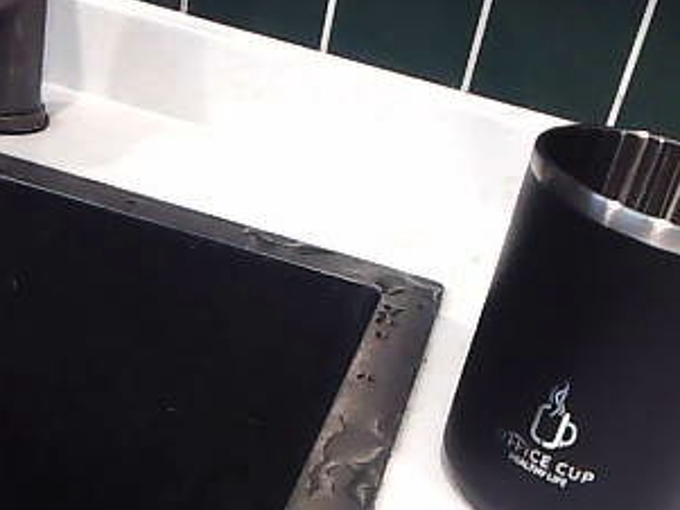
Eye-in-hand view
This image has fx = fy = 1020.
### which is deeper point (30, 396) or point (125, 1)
point (125, 1)

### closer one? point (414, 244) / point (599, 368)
point (599, 368)

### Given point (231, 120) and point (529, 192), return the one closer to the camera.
point (529, 192)

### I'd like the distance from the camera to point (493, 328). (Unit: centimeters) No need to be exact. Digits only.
30

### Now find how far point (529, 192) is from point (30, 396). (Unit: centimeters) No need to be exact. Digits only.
29

